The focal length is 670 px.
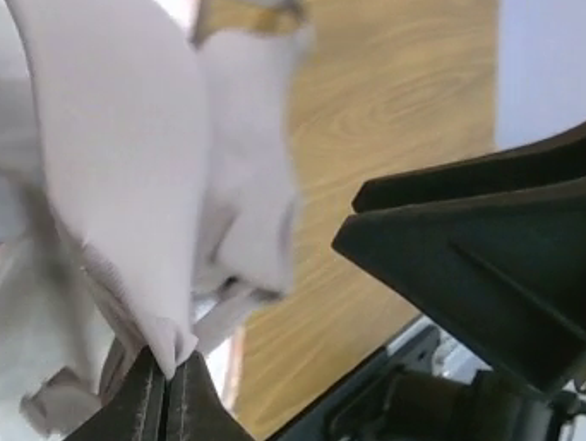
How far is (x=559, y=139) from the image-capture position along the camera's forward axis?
0.255 m

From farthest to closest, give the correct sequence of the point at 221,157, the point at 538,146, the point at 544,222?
the point at 221,157, the point at 538,146, the point at 544,222

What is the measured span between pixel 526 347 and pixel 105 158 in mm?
145

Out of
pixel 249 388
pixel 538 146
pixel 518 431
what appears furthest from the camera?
pixel 518 431

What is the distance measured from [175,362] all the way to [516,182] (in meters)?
0.171

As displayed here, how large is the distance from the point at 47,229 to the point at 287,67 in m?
0.197

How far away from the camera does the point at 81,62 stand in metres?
0.138

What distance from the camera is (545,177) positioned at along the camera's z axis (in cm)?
25.4

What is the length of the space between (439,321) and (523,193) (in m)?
0.046

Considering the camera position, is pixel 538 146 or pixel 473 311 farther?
pixel 538 146

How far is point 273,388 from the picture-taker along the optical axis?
0.437 metres

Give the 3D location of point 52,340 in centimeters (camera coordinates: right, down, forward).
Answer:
(-10.4, 5.1, 27.6)

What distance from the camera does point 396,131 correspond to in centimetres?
54.9

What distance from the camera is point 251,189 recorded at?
1.118ft

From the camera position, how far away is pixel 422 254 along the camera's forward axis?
0.217 meters

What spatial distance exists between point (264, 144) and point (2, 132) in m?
0.150

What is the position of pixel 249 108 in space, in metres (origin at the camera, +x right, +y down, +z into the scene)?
(-0.024, -0.058, 0.360)

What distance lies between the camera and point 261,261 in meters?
0.321

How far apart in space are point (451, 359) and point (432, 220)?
1.624ft

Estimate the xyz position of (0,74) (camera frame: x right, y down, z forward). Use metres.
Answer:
(-0.111, -0.056, 0.247)

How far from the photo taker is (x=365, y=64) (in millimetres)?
497

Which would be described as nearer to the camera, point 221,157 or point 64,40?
point 64,40
